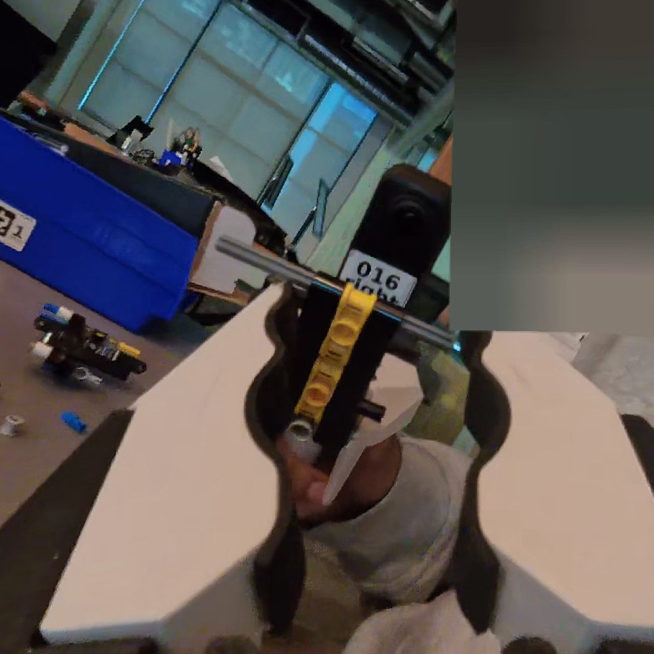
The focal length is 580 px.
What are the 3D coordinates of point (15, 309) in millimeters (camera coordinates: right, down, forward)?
(-214, -11, 436)

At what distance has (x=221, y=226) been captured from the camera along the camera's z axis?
1.886 feet

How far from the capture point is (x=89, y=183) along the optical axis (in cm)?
50.6

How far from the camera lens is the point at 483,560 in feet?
0.235

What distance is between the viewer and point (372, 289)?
1.030ft

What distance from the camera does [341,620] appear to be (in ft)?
0.972

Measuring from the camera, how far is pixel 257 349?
0.357 ft

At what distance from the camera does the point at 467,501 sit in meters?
0.087

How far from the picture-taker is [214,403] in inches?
3.78

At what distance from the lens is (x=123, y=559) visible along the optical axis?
72mm
